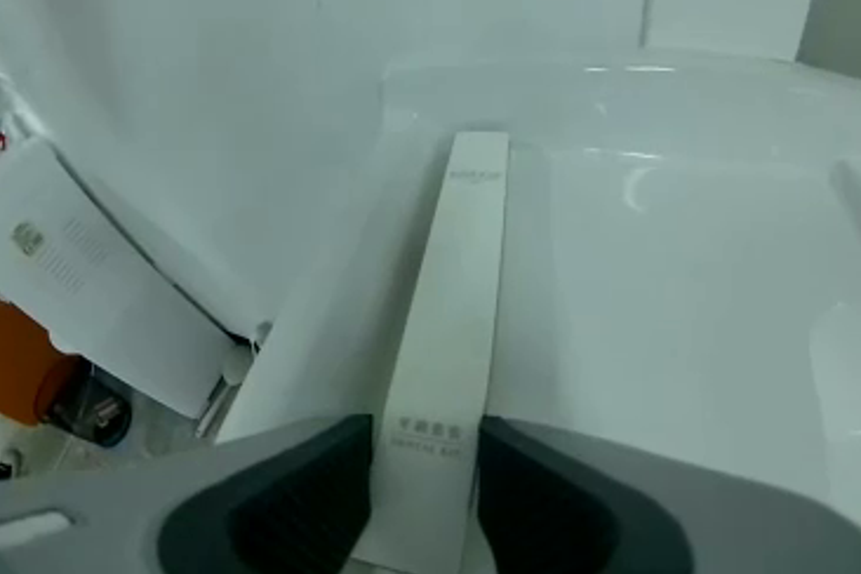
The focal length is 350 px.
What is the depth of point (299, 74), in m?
0.243
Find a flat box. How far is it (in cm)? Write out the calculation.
Location: (455, 299)
Endpoints: (401, 344), (491, 360)
Size in pixels = sqrt((491 - 401)^2 + (360 - 344)^2) = 91 px
Actual size ≈ 3.2 cm
Depth = focal length * actual size / size in pixels = 350 * 3.2 / 91 = 12.3 cm
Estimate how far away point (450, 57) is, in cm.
19.8
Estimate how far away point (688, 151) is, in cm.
16.9
